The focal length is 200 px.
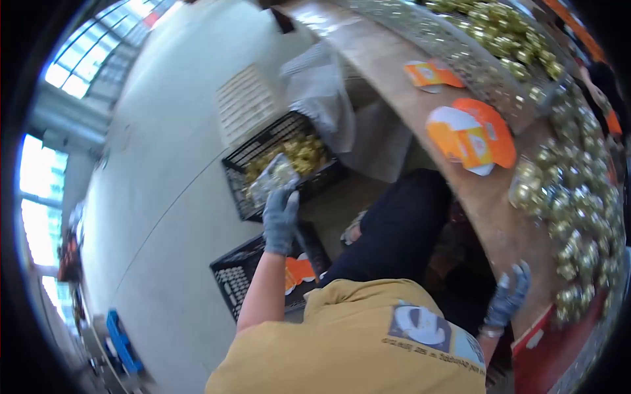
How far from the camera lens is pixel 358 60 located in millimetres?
452

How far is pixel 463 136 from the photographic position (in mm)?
335

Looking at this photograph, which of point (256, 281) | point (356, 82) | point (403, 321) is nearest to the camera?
point (403, 321)

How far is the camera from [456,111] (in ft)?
1.16

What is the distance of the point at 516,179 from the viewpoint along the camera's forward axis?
11.97 inches

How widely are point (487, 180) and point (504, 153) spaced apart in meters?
0.09

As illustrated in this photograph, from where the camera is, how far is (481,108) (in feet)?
1.09

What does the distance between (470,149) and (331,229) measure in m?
0.74

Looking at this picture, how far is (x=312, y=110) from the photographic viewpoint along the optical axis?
0.71 metres

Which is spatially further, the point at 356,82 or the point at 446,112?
the point at 356,82

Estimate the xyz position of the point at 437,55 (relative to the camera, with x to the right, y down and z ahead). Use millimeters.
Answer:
(285, -387, 383)

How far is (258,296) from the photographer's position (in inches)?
13.71

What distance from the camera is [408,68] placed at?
40.3 centimetres

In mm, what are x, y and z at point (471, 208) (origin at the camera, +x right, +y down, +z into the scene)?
(288, 17, 347)

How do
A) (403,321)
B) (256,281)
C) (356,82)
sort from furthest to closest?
(356,82), (256,281), (403,321)

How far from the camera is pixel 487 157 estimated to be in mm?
327

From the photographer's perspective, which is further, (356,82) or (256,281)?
(356,82)

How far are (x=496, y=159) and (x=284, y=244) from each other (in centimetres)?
48.3

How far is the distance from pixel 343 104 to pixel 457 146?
0.60 metres

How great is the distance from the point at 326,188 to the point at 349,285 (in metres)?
0.58

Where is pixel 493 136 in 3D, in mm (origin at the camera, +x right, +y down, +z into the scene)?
(354, -140, 321)

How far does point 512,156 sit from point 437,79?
0.26 m
